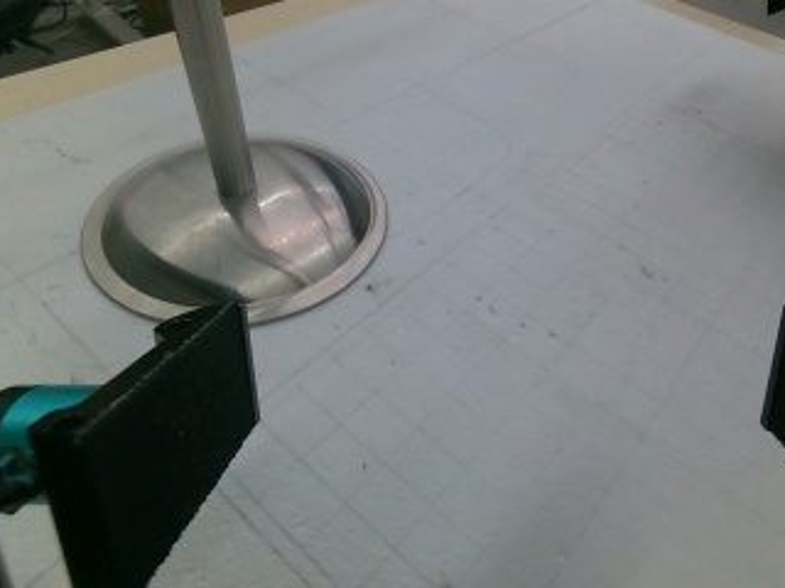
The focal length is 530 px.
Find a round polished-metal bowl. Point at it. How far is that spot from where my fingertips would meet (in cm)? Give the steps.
Where the fingertips would meet: at (502, 329), depth ~ 11.4 cm
Round polished-metal bowl: at (187, 251), depth ~ 25.0 cm
Forward = object depth - fingertip depth = 25.0 - 11.4 = 13.6 cm
Right of the fingertips ~ -13.6 cm
Down from the fingertips ~ -2.8 cm
Total distance = sqrt(forward**2 + right**2 + down**2) = sqrt(13.6**2 + (-13.6)**2 + (-2.8)**2) = 19.4 cm
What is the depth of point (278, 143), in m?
0.318
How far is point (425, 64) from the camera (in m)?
0.416
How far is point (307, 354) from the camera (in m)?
0.228
